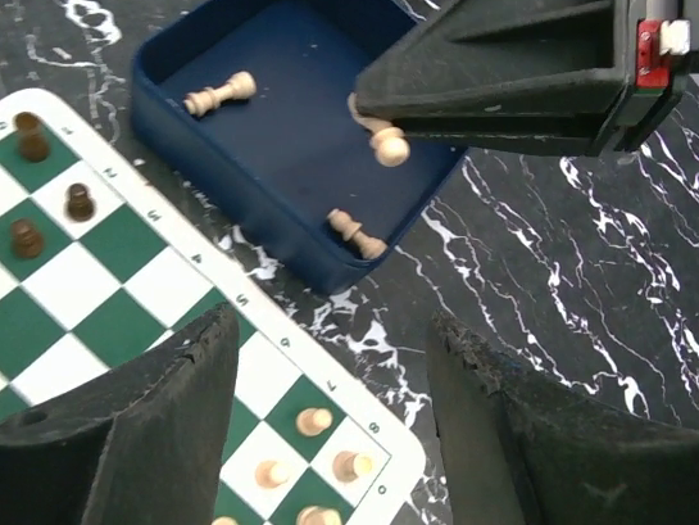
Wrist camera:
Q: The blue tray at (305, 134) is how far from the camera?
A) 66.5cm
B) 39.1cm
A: B
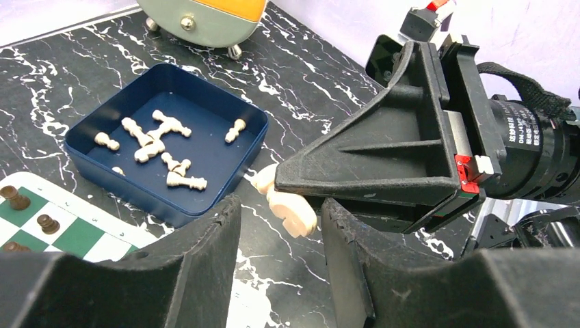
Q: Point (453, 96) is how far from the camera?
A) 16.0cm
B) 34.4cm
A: A
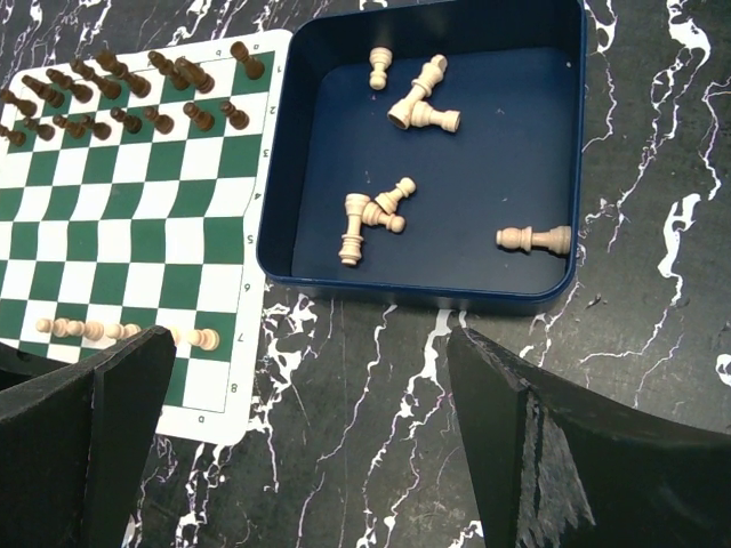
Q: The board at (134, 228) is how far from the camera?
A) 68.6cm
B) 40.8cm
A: B
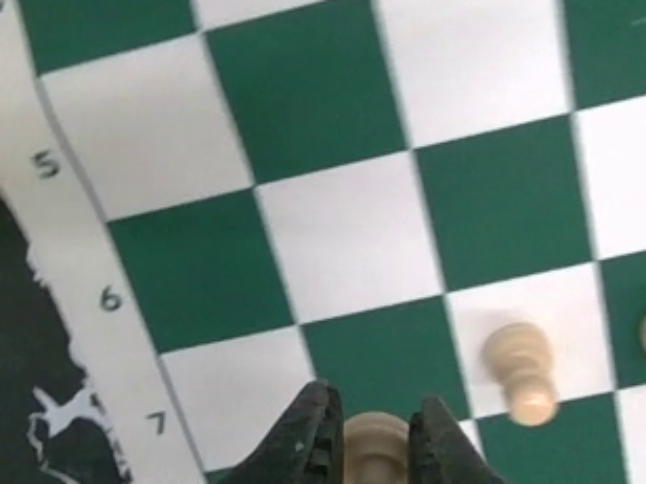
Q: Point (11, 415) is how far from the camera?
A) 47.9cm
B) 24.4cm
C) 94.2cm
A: B
